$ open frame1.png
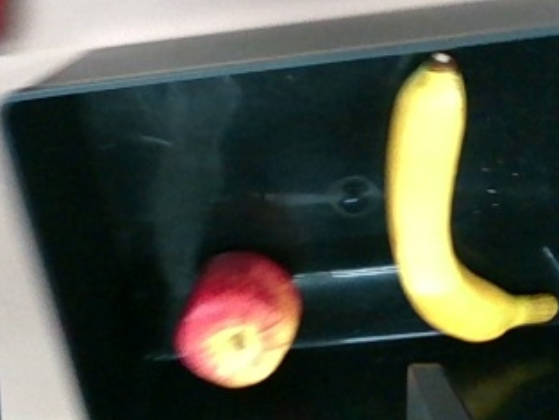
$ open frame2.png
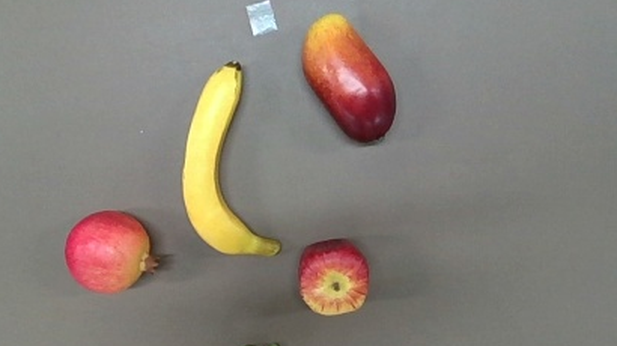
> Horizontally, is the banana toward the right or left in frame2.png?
Left.
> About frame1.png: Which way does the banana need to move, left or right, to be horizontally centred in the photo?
Left.
